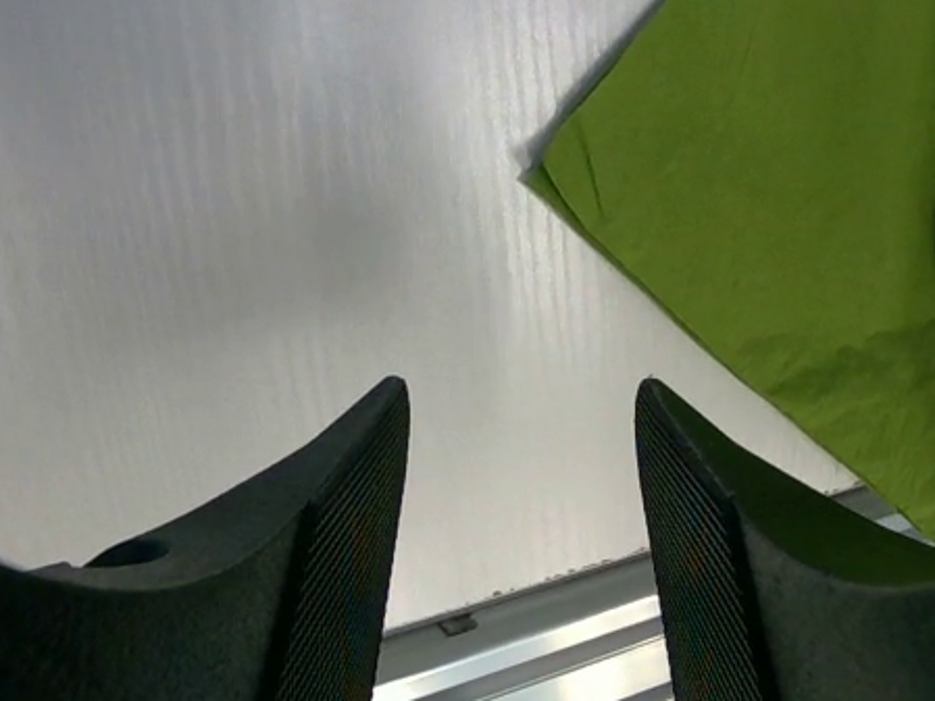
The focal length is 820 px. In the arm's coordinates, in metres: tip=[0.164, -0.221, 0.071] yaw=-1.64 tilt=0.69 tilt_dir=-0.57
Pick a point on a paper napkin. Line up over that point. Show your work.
Paper napkin: at (809, 171)
Where the gripper would land: (431, 312)
Error right in the image ~ 0.108 m
Error up in the image ~ 0.031 m
Image right, in the arm's axes = (cos(yaw), sin(yaw)) = (cos(-1.64), sin(-1.64)) = (-0.069, -0.998)
Image up, in the arm's axes = (-sin(yaw), cos(yaw)) = (0.998, -0.069)
Move = error right * image right + error up * image up = 0.108 * (-0.069, -0.998) + 0.031 * (0.998, -0.069) = (0.023, -0.110) m
Goal = tip + move = (0.164, -0.221) + (0.023, -0.110) = (0.187, -0.331) m
Distance to move = sqrt(0.023**2 + (-0.110)**2) = 0.112 m
Already lined up (within 0.02 m)? 0.112 >= 0.02, so no
